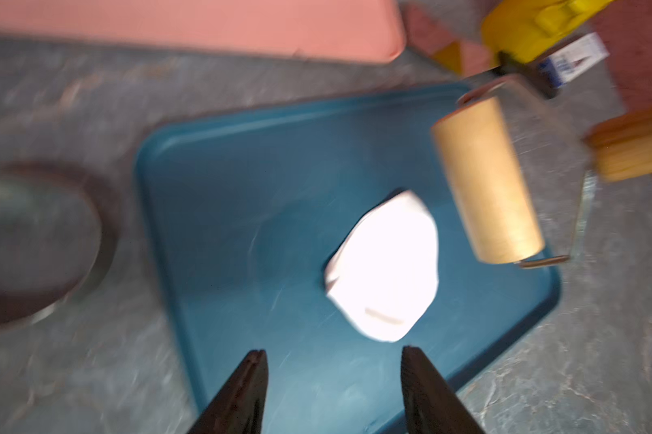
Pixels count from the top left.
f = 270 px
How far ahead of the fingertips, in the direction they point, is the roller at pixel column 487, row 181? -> The along-axis distance from the fingertips to the roller at pixel column 487, row 181 works out to 9.0 cm.
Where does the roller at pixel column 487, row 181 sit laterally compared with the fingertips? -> The lateral move that lines the hand up with the roller at pixel column 487, row 181 is 9.2 cm to the right.
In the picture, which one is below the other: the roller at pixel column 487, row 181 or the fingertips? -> In the picture, the fingertips are below the roller at pixel column 487, row 181.
